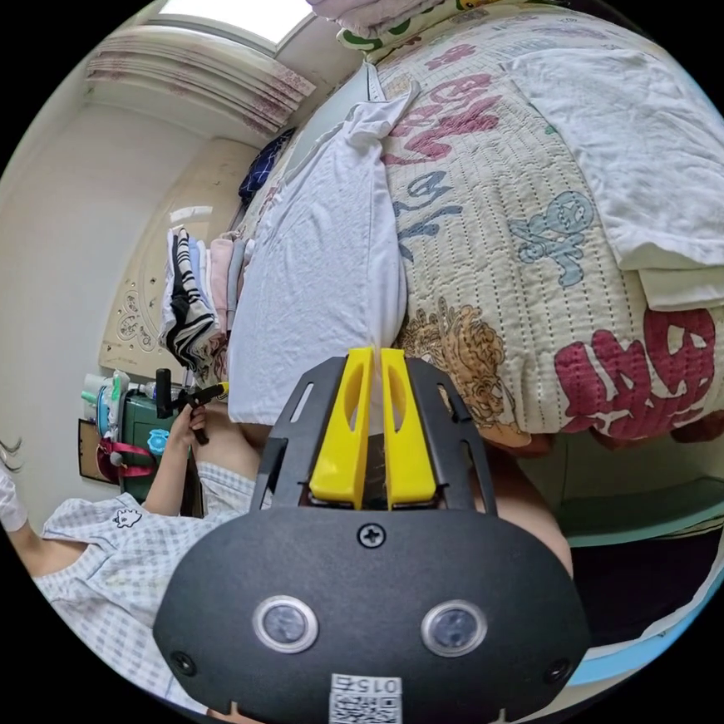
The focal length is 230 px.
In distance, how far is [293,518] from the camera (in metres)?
0.05

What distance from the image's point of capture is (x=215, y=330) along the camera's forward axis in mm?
659

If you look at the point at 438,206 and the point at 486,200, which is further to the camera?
the point at 438,206

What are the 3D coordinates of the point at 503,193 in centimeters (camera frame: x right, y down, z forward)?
(12.5, -15.0, 15.2)

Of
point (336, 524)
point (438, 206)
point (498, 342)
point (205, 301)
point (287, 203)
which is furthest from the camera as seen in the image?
point (205, 301)

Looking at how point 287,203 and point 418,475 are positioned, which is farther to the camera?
point 287,203

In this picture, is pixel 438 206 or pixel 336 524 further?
pixel 438 206

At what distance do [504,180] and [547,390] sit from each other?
18.8cm

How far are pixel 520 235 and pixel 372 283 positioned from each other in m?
0.14

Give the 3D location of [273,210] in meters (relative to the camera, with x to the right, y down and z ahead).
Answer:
(-0.289, -0.479, 0.627)

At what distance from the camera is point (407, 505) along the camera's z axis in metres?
0.06

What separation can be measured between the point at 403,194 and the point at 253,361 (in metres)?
0.40

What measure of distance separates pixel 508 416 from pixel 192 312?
2.542 ft

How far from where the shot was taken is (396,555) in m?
0.04

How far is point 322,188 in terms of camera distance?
38.7cm

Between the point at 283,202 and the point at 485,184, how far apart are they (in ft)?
2.00

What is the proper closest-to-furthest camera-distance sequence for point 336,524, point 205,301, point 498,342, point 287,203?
point 336,524
point 498,342
point 287,203
point 205,301

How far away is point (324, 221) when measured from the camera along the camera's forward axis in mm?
344

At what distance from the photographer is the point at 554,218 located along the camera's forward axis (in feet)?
0.40

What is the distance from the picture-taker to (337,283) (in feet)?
0.93

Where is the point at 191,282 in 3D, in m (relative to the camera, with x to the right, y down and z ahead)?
(-0.526, -0.240, 0.585)

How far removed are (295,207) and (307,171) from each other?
0.468 ft

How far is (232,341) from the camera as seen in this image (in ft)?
2.02
